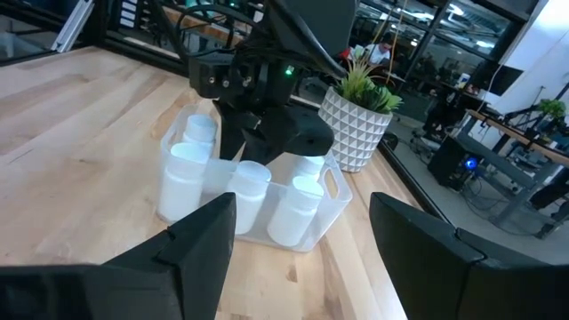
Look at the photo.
After rotating this photo by 360 degrees, is the potted plant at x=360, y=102 to the left or right of the cap at x=200, y=125?
Answer: right
Suppose a grasp at the current spot misses the cap at x=200, y=125. Seen from the camera, which side of the empty grasp is the cap at x=200, y=125 on, right or left?
Answer: left
